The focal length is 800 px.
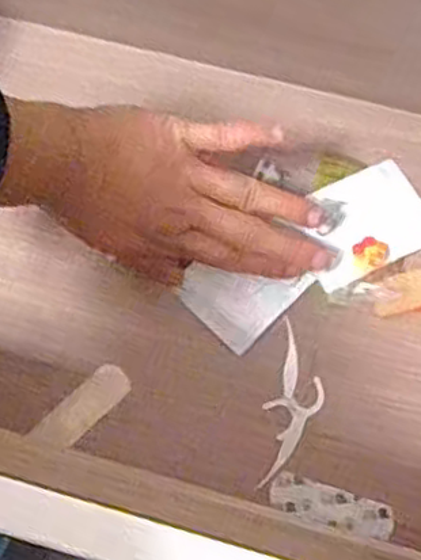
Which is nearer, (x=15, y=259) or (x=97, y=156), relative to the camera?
(x=97, y=156)

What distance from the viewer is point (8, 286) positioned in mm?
495

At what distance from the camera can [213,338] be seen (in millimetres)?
486

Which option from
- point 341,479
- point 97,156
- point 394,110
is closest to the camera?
point 97,156

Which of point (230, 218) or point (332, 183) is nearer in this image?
point (230, 218)

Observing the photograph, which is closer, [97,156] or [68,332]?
[97,156]

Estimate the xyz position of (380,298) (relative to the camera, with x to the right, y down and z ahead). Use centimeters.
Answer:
(9.9, 1.1, 47.0)

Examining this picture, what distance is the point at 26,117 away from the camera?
0.385m

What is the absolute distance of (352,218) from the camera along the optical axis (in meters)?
0.498

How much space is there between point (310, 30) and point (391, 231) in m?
0.134

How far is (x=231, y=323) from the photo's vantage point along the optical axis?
1.591 feet

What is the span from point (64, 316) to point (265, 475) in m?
0.154

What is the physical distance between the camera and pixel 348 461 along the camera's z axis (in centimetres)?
46.4

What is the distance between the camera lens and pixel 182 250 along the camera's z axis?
0.458 m

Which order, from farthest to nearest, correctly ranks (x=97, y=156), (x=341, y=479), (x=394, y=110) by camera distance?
(x=394, y=110) > (x=341, y=479) > (x=97, y=156)

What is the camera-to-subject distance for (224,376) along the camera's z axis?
479 mm

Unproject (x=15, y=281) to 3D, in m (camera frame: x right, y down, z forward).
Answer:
(-0.121, 0.001, 0.495)

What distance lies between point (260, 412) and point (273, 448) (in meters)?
0.022

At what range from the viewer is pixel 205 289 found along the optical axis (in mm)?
490

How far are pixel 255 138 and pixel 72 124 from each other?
9.9 centimetres

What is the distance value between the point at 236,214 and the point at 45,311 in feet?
0.451

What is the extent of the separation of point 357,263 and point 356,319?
3.4cm

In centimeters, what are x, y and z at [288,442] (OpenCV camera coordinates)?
(4.5, 9.4, 46.3)
